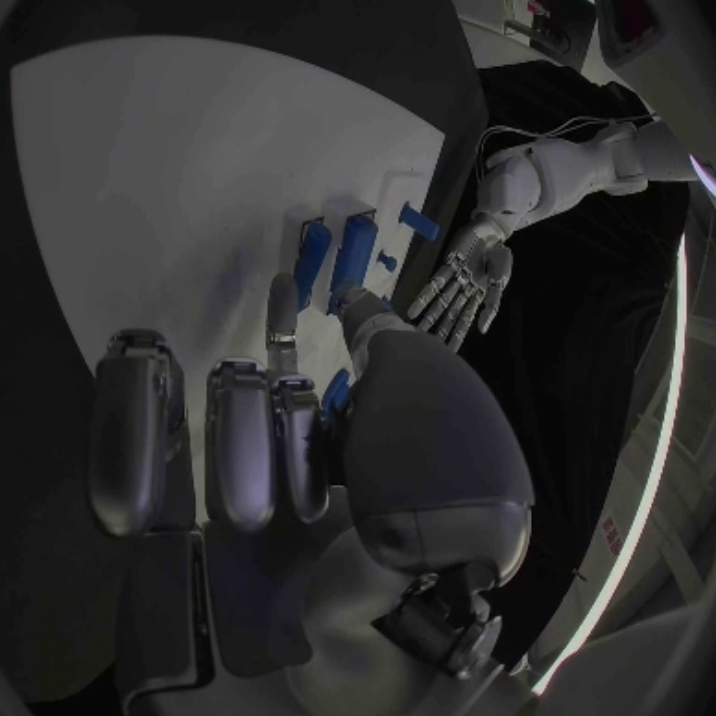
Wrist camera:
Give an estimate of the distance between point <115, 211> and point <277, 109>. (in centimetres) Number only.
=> 8.5
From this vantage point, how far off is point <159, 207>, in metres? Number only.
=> 0.073
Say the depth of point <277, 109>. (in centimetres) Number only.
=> 9.5
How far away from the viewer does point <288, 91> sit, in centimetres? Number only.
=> 9.4
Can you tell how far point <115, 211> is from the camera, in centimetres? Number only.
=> 5.7
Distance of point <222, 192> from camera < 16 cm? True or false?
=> true
